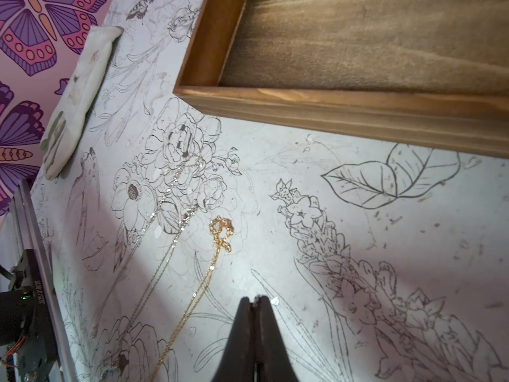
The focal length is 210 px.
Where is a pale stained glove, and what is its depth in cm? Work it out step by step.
Location: (79, 99)
Edge pixels: (45, 176), (107, 26)
Apparent size = √((107 - 45)² + (176 - 26)²) = 162 px
Physical size ≈ 25.6 cm
Depth = focal length × physical size / apparent size = 210 × 25.6 / 162 = 33.2 cm
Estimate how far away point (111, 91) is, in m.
0.32
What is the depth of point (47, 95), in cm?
45.1
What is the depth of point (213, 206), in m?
0.18
